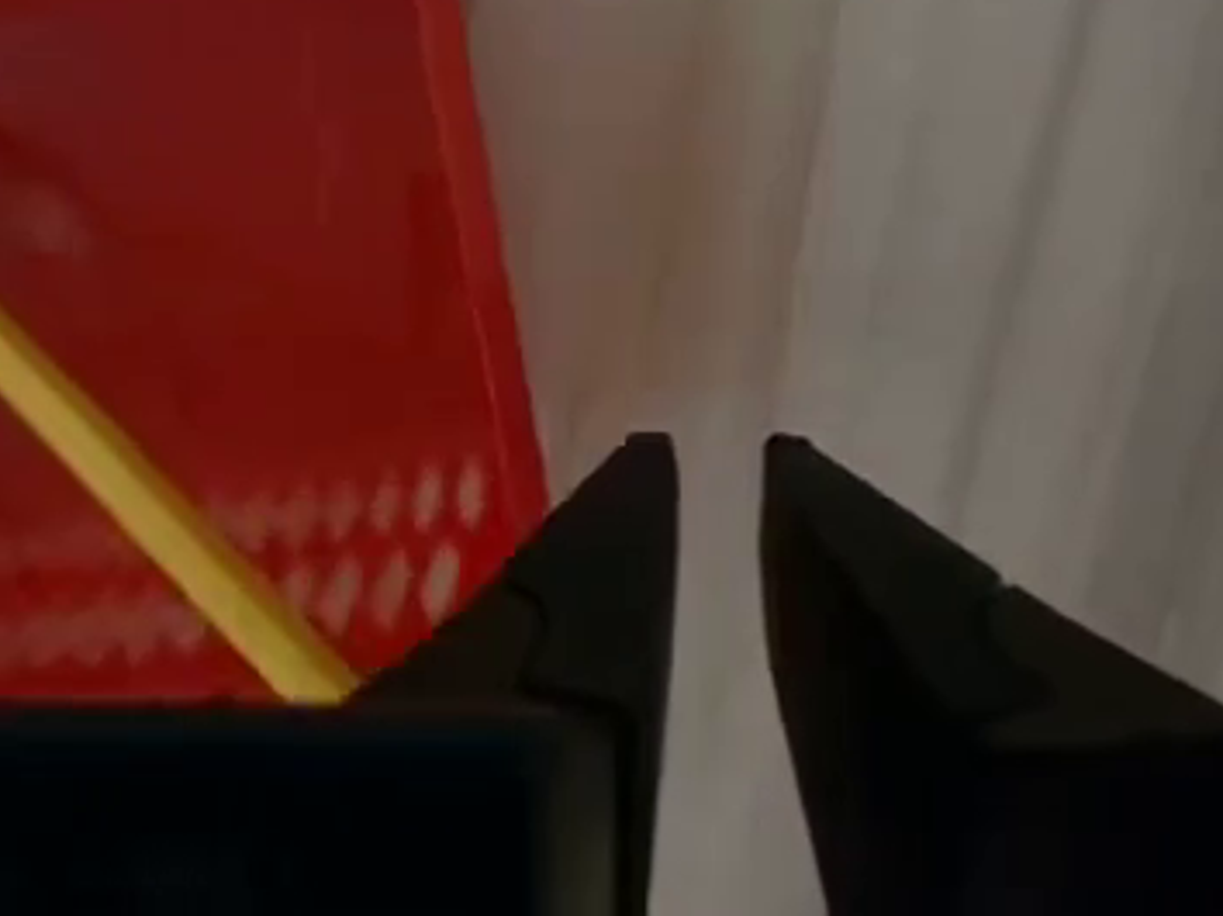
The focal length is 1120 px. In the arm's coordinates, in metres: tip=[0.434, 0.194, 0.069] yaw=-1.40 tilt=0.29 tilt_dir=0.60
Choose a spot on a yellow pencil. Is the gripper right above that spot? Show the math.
Yellow pencil: at (5, 364)
Where the gripper would land: (753, 382)
Gap right in the picture ~ -0.098 m
Gap up in the picture ~ 0.008 m
Picture right, in the arm's axes = (cos(yaw), sin(yaw)) = (cos(-1.40), sin(-1.40)) = (0.170, -0.985)
Picture up, in the arm's axes = (-sin(yaw), cos(yaw)) = (0.985, 0.170)
Move = gap right * picture right + gap up * picture up = -0.098 * (0.170, -0.985) + 0.008 * (0.985, 0.170) = (-0.009, 0.098) m
Goal = tip + move = (0.434, 0.194) + (-0.009, 0.098) = (0.425, 0.292) m
Distance to move = sqrt((-0.009)**2 + 0.098**2) = 0.098 m
Lined up (within 0.02 m)? 0.098 >= 0.02, so no
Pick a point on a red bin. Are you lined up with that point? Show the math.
Red bin: at (5, 191)
Where the gripper would land: (753, 382)
Gap right in the picture ~ -0.116 m
Gap up in the picture ~ 0.031 m
Picture right, in the arm's axes = (cos(yaw), sin(yaw)) = (cos(-1.40), sin(-1.40)) = (0.170, -0.985)
Picture up, in the arm's axes = (-sin(yaw), cos(yaw)) = (0.985, 0.170)
Move = gap right * picture right + gap up * picture up = -0.116 * (0.170, -0.985) + 0.031 * (0.985, 0.170) = (0.011, 0.120) m
Goal = tip + move = (0.434, 0.194) + (0.011, 0.120) = (0.445, 0.314) m
Distance to move = sqrt(0.011**2 + 0.120**2) = 0.121 m
Lined up (within 0.02 m)? 0.121 >= 0.02, so no
